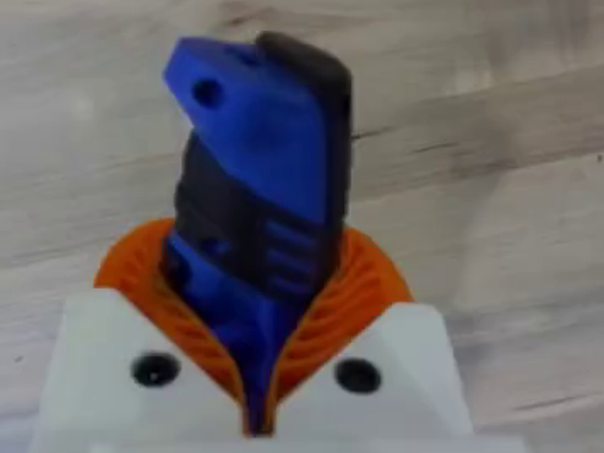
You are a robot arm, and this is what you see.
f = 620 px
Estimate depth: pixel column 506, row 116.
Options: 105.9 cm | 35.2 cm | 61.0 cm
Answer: 35.2 cm
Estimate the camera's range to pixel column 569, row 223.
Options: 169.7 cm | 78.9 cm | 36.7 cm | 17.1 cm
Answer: 36.7 cm
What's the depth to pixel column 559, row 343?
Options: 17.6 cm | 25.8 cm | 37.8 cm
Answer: 37.8 cm
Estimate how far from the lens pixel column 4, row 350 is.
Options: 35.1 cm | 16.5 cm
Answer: 35.1 cm
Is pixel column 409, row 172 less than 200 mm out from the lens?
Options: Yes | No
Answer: No
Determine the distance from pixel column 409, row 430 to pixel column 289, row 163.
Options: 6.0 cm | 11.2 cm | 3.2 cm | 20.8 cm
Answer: 6.0 cm
